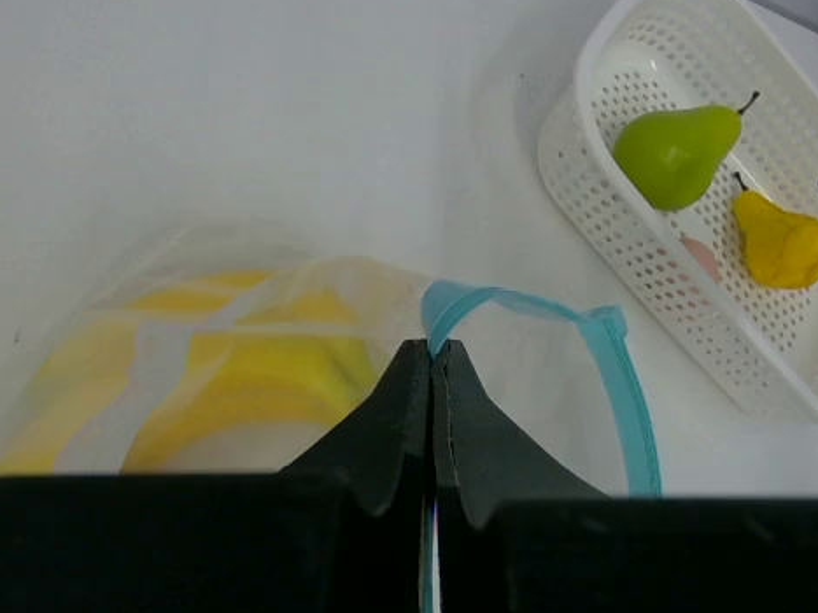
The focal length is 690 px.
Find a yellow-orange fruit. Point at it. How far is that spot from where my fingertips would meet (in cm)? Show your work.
Where the fingertips would meet: at (431, 359), depth ≈ 14.9 cm
Yellow-orange fruit: at (778, 239), depth ≈ 53.7 cm
Ahead = object depth − fingertip depth = 53.7 − 14.9 = 38.8 cm
Right of the fingertips ≈ 27.6 cm
Down from the fingertips ≈ -4.4 cm
Straight-line distance = √(ahead² + right² + down²) = √(38.8² + 27.6² + (-4.4)²) = 47.8 cm
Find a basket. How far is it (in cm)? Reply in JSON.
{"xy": [594, 218], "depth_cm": 46.7}
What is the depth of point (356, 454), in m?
0.085
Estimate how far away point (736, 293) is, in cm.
55.9
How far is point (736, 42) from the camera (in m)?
0.547
